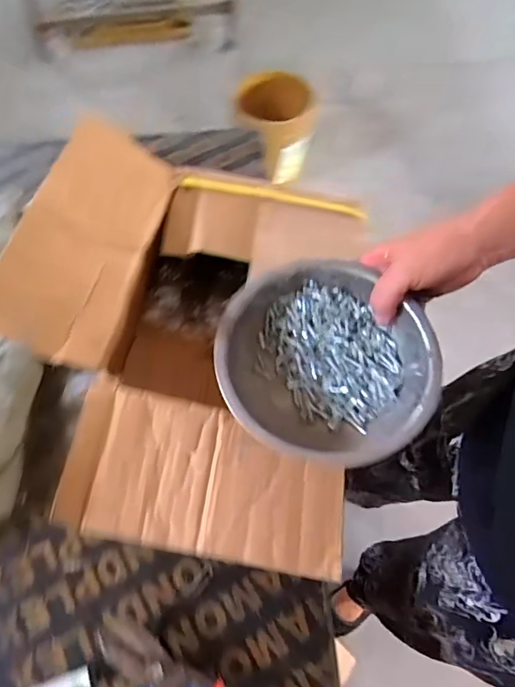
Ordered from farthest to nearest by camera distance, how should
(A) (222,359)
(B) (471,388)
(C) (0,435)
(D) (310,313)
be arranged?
(B) (471,388), (C) (0,435), (D) (310,313), (A) (222,359)

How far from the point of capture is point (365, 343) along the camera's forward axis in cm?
46.3

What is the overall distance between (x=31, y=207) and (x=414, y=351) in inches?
17.34

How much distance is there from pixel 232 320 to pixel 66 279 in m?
0.251

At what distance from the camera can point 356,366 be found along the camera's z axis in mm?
457

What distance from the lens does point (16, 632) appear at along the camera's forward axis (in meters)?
0.501

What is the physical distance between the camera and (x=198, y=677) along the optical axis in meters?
0.476

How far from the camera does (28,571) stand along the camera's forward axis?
1.730ft

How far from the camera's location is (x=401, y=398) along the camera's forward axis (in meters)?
0.440

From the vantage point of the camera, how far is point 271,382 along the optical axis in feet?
1.494

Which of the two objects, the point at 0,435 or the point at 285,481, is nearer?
the point at 285,481

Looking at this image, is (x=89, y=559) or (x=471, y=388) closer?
(x=89, y=559)

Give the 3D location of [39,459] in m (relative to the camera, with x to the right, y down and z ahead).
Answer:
(-0.296, 0.157, 0.589)

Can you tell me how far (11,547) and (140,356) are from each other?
29.7 centimetres

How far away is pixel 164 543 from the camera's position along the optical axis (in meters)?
0.419

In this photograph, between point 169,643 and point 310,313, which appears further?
point 169,643

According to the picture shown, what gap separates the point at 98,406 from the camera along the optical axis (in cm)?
47.9

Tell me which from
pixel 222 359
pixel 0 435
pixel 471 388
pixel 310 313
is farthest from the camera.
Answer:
pixel 471 388

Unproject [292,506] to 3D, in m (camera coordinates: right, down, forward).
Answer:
(0.027, 0.151, 0.443)

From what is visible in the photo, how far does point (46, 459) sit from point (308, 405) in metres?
0.372

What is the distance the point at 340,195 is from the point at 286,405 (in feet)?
6.353

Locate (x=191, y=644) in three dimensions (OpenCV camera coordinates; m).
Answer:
(-0.080, 0.341, 0.522)

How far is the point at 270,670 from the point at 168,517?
9.21 inches
